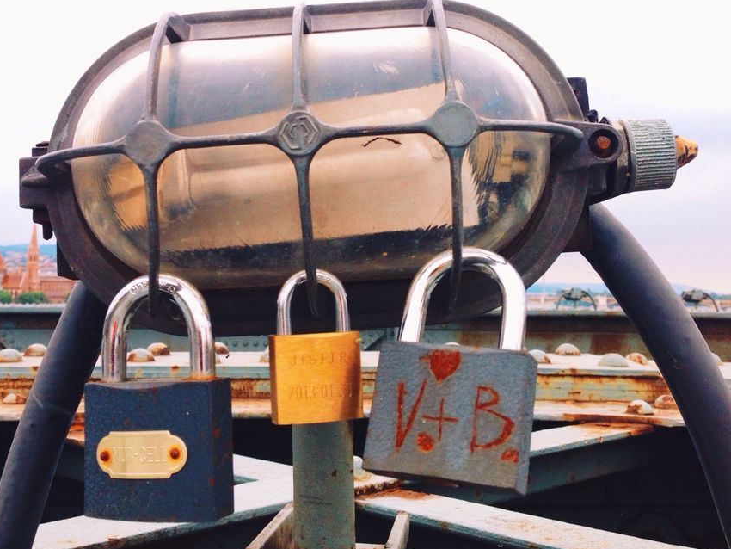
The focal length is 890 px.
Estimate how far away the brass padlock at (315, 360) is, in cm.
30.9
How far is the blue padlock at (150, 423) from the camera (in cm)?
29.3
